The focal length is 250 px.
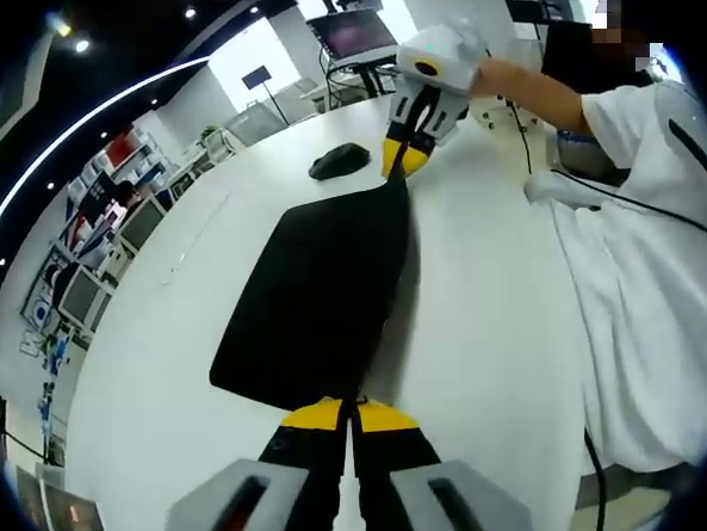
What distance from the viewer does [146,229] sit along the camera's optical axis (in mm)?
1459

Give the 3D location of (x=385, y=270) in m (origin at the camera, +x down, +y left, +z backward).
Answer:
(0.004, -0.026, -0.200)

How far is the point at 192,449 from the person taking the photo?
0.16m

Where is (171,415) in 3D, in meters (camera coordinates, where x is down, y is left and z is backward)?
(0.166, 0.207, -0.190)

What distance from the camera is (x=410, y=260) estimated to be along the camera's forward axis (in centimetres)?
21.3

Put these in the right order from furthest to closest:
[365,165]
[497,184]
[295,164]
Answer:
[295,164] → [365,165] → [497,184]

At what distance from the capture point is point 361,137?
45.7cm

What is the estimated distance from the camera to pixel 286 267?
0.835 ft

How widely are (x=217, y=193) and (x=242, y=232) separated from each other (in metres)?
0.36

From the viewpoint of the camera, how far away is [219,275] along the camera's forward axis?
1.057 feet

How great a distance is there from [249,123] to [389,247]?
189.7 cm

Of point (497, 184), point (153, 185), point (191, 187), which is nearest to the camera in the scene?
point (497, 184)

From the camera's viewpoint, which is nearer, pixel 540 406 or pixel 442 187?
pixel 540 406

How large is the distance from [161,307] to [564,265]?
555mm

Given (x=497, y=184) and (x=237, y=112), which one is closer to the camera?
(x=497, y=184)

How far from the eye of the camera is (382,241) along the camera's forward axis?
21.9 centimetres

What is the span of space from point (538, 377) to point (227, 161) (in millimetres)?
1191

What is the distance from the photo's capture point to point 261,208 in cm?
40.8

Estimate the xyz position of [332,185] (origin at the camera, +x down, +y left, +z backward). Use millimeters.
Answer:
(-118, 31, -359)

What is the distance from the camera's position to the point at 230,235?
38.9cm

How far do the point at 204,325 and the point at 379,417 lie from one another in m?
0.27

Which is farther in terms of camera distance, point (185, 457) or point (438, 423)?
point (185, 457)

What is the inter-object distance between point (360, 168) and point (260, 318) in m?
0.26
